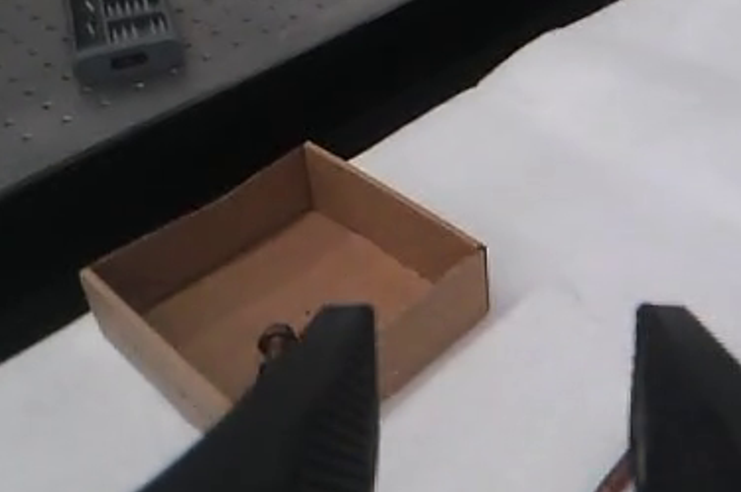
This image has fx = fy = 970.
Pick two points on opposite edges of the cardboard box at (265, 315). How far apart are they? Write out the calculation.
Actual span ≈ 16.2 cm
Edges: (153, 379), (438, 219)
Span in pixels = √((438 − 153)² + (379 − 219)²) = 327 px
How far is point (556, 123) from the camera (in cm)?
67.1
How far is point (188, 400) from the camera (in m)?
0.463
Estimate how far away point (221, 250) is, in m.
0.562
